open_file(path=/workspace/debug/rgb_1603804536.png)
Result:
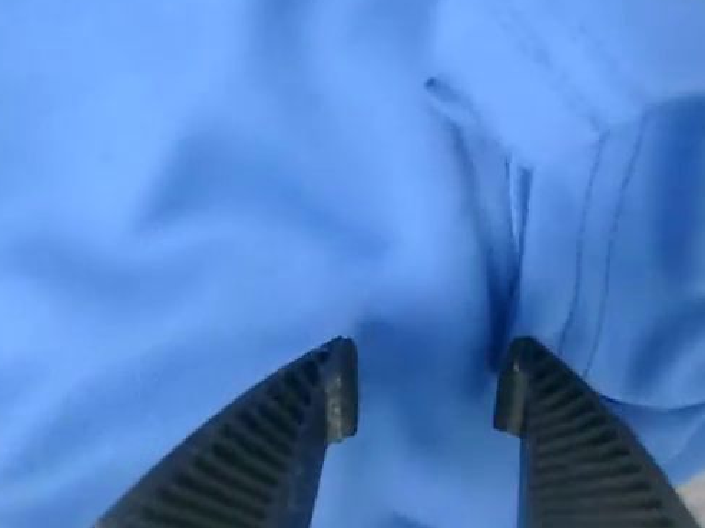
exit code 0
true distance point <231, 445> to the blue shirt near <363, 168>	5 centimeters.
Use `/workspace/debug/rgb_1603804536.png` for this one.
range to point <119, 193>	12 centimeters.
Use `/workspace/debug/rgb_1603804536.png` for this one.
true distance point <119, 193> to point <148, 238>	1 centimeter.
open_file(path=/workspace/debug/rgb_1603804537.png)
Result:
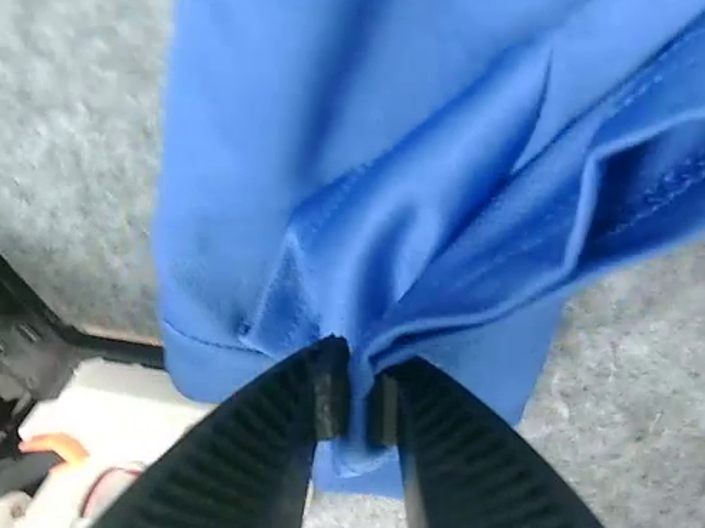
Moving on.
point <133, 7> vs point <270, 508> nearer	Point <270, 508>.
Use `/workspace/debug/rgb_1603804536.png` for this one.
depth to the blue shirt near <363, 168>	12 centimeters.
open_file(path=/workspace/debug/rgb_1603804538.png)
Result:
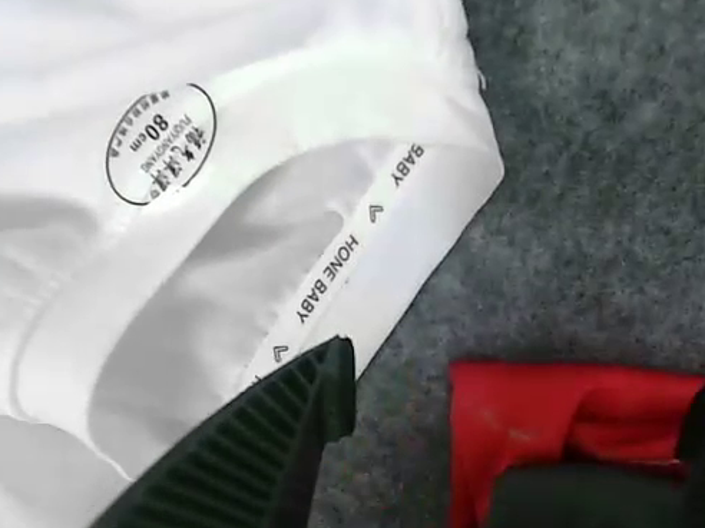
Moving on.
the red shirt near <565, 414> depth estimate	17 centimeters.
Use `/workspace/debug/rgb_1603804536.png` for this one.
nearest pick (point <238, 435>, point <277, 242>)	Point <238, 435>.
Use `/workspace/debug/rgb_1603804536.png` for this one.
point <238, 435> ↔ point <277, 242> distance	4 centimeters.
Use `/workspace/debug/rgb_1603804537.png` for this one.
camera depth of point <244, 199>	16 centimeters.
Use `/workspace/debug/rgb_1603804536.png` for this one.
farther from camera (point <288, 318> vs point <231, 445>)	Point <288, 318>.
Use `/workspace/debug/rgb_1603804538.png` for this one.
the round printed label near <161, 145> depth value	17 centimeters.
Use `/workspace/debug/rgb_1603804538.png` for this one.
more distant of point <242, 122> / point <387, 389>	Point <387, 389>.
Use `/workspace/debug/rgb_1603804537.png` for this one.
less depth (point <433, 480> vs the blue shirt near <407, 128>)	Point <433, 480>.
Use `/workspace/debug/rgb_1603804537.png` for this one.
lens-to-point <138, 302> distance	22 centimeters.
